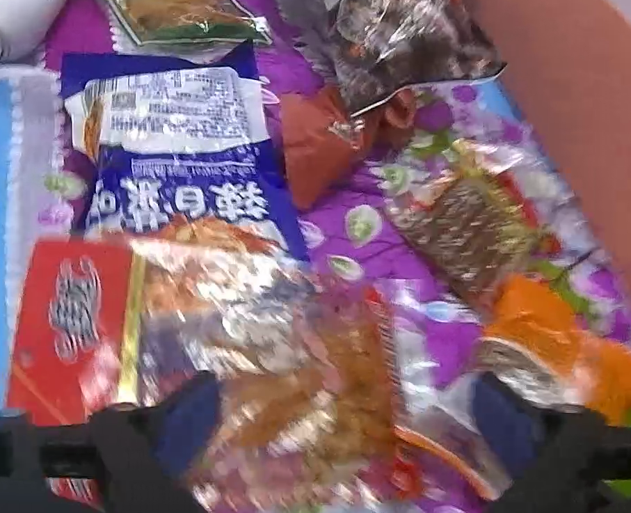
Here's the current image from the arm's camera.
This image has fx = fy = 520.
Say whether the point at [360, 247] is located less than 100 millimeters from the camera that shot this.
No

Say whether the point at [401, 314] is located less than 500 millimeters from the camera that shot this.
Yes

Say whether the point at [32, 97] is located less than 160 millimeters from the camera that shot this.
No

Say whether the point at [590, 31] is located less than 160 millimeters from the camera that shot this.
No

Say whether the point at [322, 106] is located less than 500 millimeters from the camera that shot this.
Yes

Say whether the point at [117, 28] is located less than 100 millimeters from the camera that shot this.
No

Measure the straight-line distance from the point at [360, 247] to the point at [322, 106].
74 millimeters

